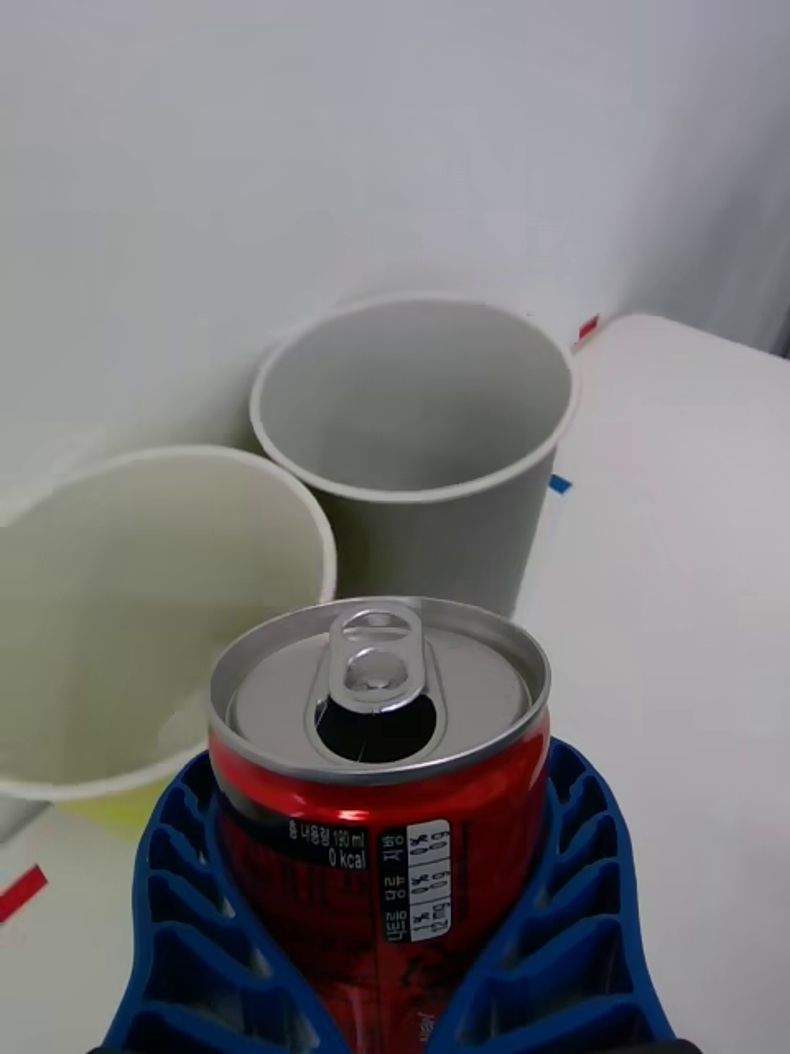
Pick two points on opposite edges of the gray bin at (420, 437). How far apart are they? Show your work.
Real size ~ 18.4 cm
Edge pixels: (252, 428), (551, 468)
Size in the image = sqrt((551 - 252)**2 + (468 - 428)**2) = 302 px
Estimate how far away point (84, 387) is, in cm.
36.3
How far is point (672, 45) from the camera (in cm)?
58.1
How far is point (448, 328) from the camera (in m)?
0.475
